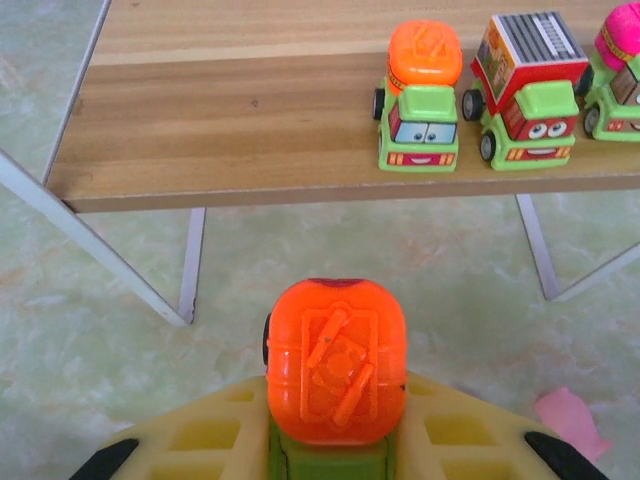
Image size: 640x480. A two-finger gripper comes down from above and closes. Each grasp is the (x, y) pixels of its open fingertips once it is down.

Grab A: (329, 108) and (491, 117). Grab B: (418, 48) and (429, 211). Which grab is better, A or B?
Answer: B

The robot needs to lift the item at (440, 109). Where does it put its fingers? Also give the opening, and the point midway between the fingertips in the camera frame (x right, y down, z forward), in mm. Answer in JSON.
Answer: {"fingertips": [[380, 55], [411, 202]], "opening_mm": 79, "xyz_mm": [29, -48, 156]}

